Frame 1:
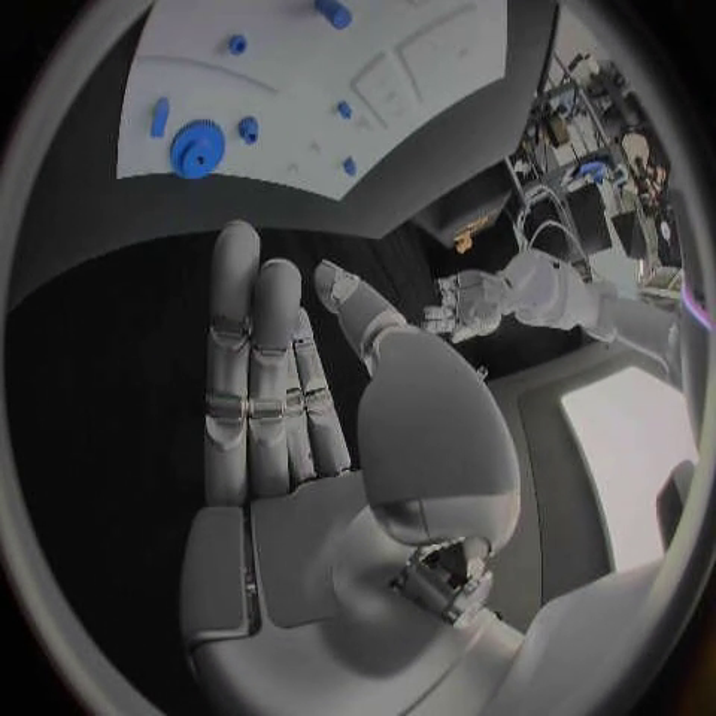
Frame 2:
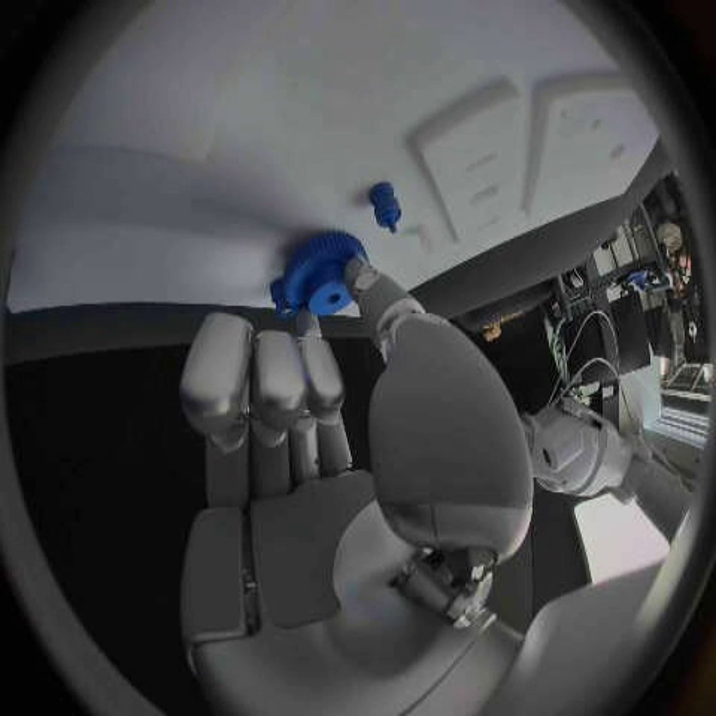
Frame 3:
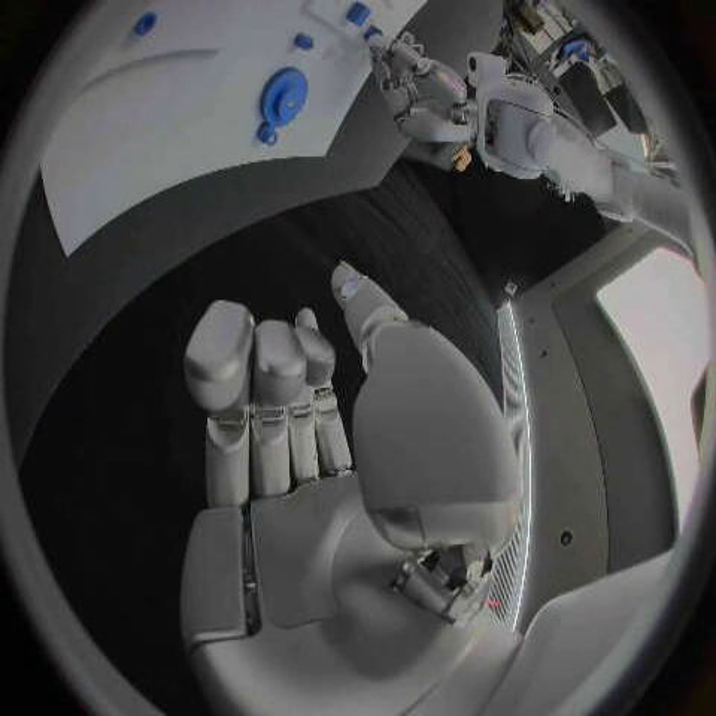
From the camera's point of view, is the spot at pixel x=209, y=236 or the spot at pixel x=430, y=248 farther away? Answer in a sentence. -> Measured from the camera, the farther of the spot at pixel x=430, y=248 and the spot at pixel x=209, y=236 is the spot at pixel x=430, y=248.
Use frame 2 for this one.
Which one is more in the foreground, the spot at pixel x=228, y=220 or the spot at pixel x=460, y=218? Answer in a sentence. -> Of the spot at pixel x=460, y=218 and the spot at pixel x=228, y=220, the one nearer the lens is the spot at pixel x=228, y=220.
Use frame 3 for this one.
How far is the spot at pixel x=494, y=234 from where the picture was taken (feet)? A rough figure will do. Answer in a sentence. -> Relative to the camera, the spot at pixel x=494, y=234 sits at a depth of 7 feet.
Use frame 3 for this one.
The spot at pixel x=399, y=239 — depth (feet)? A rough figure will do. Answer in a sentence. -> The estimated depth of the spot at pixel x=399, y=239 from the camera is 4 feet.
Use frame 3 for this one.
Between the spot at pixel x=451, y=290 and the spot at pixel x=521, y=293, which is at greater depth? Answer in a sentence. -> In terms of distance to the camera, between the spot at pixel x=451, y=290 and the spot at pixel x=521, y=293 the larger belongs to the spot at pixel x=521, y=293.
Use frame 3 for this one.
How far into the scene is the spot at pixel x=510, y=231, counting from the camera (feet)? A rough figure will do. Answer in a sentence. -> The distance from the camera to the spot at pixel x=510, y=231 is 6 feet.
